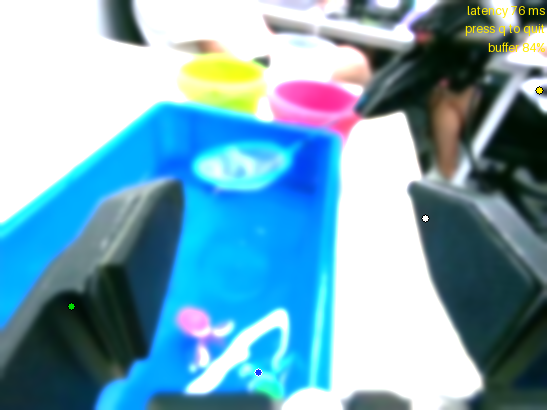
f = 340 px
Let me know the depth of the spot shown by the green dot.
5.4 cm
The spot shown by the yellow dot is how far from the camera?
113.5 cm
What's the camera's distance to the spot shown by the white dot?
9.0 cm
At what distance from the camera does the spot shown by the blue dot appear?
19.6 cm
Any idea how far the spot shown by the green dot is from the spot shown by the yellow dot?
150.3 cm
